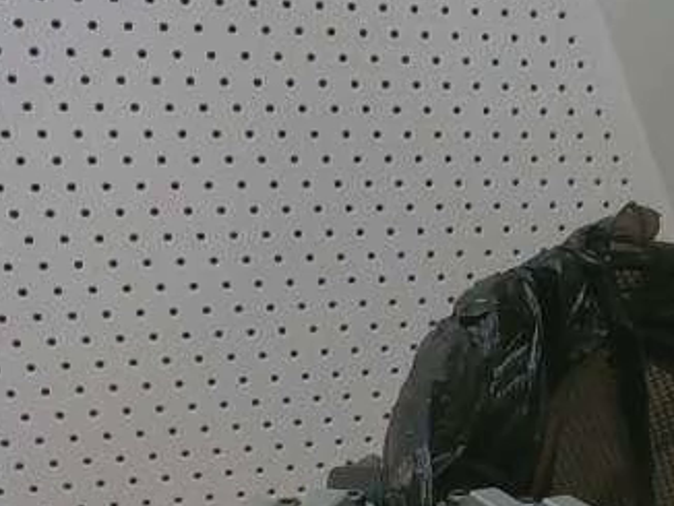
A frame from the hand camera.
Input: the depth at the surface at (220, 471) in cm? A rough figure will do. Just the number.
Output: 49
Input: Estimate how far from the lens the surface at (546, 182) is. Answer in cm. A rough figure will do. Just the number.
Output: 51
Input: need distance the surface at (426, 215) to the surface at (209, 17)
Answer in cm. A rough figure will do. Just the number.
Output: 17
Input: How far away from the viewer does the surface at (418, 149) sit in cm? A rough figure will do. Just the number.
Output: 49
